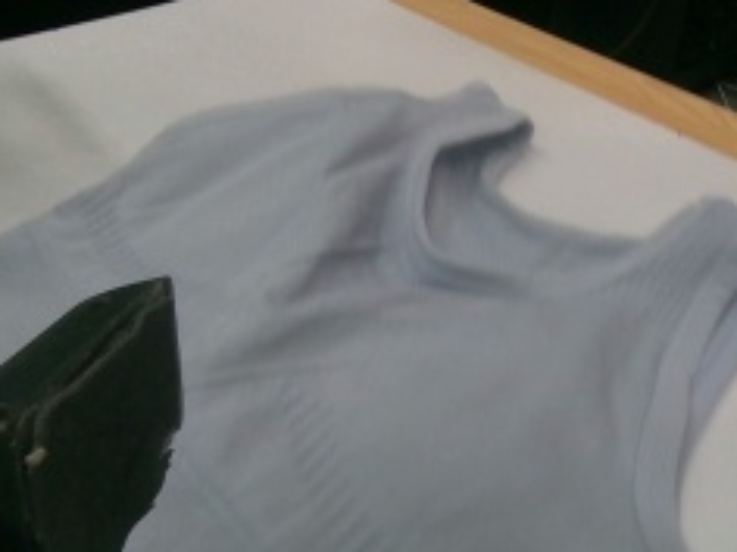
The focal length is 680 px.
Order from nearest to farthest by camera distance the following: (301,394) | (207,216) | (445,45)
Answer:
(301,394)
(207,216)
(445,45)

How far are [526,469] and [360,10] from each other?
46.1 cm

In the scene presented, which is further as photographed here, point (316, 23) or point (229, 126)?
point (316, 23)

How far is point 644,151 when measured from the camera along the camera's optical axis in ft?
1.336

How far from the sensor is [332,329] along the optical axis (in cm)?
26.2

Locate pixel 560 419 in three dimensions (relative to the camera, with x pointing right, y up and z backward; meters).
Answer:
(0.069, -0.052, -0.242)

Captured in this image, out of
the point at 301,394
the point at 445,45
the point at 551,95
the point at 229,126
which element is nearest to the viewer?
the point at 301,394

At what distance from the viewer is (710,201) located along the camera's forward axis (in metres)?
0.319

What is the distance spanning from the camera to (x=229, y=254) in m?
0.289

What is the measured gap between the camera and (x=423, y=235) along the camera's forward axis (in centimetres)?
30.2

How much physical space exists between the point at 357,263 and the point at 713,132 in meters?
0.317

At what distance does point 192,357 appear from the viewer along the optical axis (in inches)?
9.86

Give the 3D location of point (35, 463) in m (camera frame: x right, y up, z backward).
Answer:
(-0.030, -0.017, -0.062)

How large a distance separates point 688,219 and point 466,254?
4.17 inches

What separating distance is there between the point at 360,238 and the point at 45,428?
23.3 cm

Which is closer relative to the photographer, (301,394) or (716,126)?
(301,394)

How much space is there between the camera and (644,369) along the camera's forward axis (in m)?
0.264

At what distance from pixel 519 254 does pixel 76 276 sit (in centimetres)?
20.2

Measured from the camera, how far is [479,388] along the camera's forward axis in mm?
249

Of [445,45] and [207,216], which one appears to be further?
[445,45]

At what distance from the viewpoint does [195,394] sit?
9.44 inches

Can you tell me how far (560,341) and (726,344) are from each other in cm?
7.6

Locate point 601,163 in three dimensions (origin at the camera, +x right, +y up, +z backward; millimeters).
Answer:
(138, 67, -397)
